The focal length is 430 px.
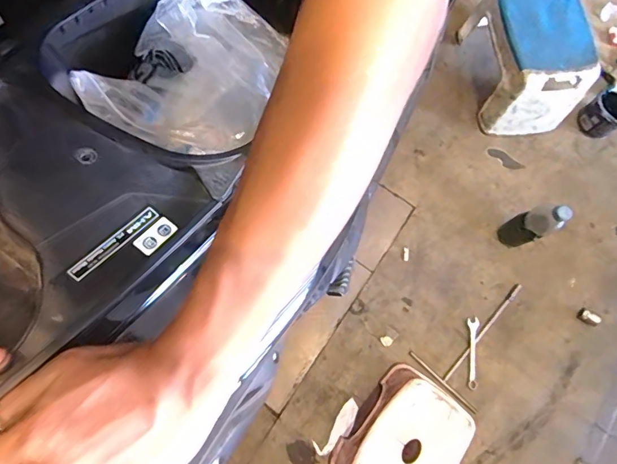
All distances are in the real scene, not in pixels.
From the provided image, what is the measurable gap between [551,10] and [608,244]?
0.607 meters

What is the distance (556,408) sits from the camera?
102.5cm

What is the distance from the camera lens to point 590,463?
1.010 meters

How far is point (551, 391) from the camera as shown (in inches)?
40.57

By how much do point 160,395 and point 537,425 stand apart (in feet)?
3.491

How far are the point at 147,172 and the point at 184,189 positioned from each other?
32 millimetres

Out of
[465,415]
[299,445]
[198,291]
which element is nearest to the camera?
[198,291]

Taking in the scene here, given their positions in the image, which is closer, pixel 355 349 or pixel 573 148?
pixel 355 349

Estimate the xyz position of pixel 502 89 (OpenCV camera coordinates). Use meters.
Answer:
(0.495, -0.364, 1.105)

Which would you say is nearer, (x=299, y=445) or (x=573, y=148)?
(x=299, y=445)

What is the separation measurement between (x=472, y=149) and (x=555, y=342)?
0.537m

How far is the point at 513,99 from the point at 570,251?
1.387ft

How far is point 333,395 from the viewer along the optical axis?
3.345 ft

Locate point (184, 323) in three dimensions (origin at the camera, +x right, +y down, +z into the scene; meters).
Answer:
(-0.066, 0.049, 0.230)

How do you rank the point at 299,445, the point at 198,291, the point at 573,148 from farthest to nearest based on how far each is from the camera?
the point at 573,148
the point at 299,445
the point at 198,291

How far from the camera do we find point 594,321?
1059 millimetres

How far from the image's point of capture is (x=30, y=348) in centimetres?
26.3

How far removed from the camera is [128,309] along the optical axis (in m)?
0.292

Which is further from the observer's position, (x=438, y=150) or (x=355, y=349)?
(x=438, y=150)

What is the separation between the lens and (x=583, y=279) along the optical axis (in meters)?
1.108

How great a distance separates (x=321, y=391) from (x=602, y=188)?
0.941 metres

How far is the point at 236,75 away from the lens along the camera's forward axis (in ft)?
1.306

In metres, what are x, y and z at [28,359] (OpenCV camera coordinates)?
(-0.168, 0.076, 0.259)
